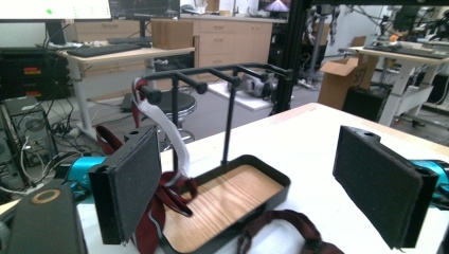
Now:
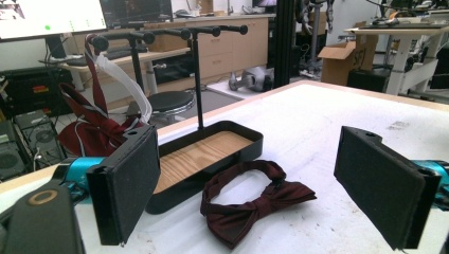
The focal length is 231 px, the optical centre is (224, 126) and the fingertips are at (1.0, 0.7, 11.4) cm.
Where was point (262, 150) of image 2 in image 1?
[287, 195]
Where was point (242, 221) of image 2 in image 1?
out of view
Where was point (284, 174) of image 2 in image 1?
[318, 233]
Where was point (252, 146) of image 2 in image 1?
[281, 193]
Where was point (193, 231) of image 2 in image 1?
out of view
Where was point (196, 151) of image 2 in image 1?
[220, 190]
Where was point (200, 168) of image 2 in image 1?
[230, 217]
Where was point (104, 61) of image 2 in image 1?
[146, 106]
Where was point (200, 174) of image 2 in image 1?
[233, 227]
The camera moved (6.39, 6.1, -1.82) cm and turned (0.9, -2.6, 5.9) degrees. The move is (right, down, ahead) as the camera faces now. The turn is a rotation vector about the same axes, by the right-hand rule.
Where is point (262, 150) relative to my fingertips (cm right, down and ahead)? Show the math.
In image 1: (287, 195)
Lens distortion: small
With the camera's turn undone = (287, 195) rotated by (-0.9, 2.6, -5.9) degrees = (306, 192)
Shift in x = 306 - 262 = 44 px
Pixels from centre = 306 - 224 = 82 px
Depth = (focal length * move right - pixels from centre * move ahead) / shift = (231 * 6.39 - 82 * (-1.82)) / 44 = (1476.09 - (-149.24)) / 44 = 1625.33 / 44 = 36.9 cm
Right of the camera = (x - centre x) * depth / focal length = (262 - 224) * 36.9 / 231 = 6.1 cm
Down from the camera = (y - centre y) * depth / focal length = (150 - 126) * 36.9 / 231 = 3.8 cm
Offset = (right, down, depth) - fingertips = (6.1, 3.8, 36.9) - (1.0, 0.7, 11.4) = (5.1, 3.1, 25.5) cm
Between the fingers? no
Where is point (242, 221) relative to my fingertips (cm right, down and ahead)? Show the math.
In image 1: out of view, so can't triangulate
Depth by eye: about 23.3 cm
Right of the camera = (x - centre x) * depth / focal length = (242 - 224) * 23.3 / 231 = 1.8 cm
Down from the camera = (y - centre y) * depth / focal length = (221 - 126) * 23.3 / 231 = 9.6 cm
Offset = (right, down, depth) - fingertips = (1.8, 9.6, 23.3) - (1.0, 0.7, 11.4) = (0.8, 8.9, 11.9) cm
Between the fingers? no
